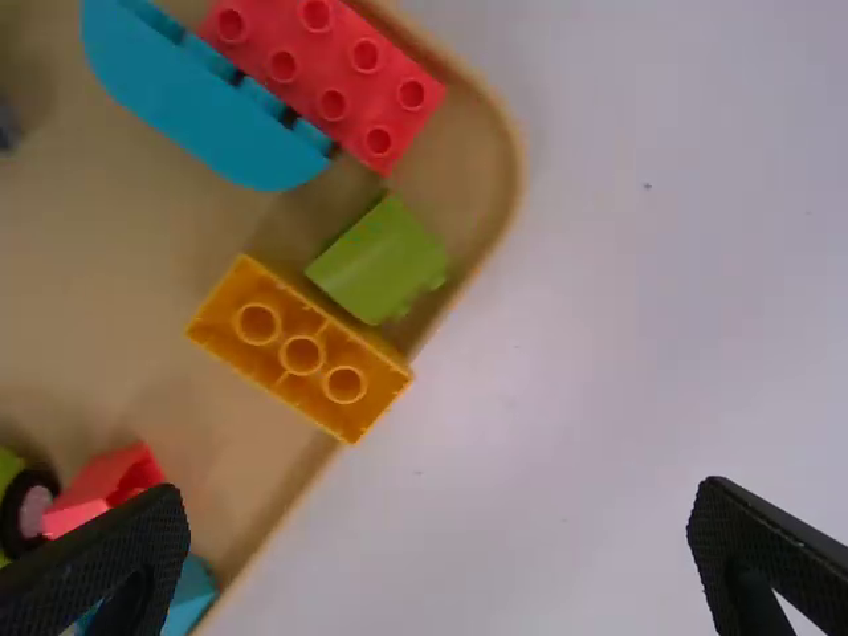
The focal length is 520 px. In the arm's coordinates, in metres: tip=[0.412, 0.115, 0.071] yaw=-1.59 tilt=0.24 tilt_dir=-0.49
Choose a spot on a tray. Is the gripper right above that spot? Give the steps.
Tray: at (106, 292)
Where the gripper would land: (412, 376)
Gap right in the image ≈ -0.099 m
Gap up in the image ≈ 0.025 m
Image right, in the arm's axes = (cos(yaw), sin(yaw)) = (cos(-1.59), sin(-1.59)) = (-0.019, -1.000)
Image up, in the arm's axes = (-sin(yaw), cos(yaw)) = (1.000, -0.019)
Move = gap right * image right + gap up * image up = -0.099 * (-0.019, -1.000) + 0.025 * (1.000, -0.019) = (0.027, 0.099) m
Target = tip + move = (0.412, 0.115) + (0.027, 0.099) = (0.439, 0.214) m
Length of the move = sqrt(0.027^2 + 0.099^2) = 0.103 m
Lined up (within 0.02 m)? 0.103 >= 0.02, so no
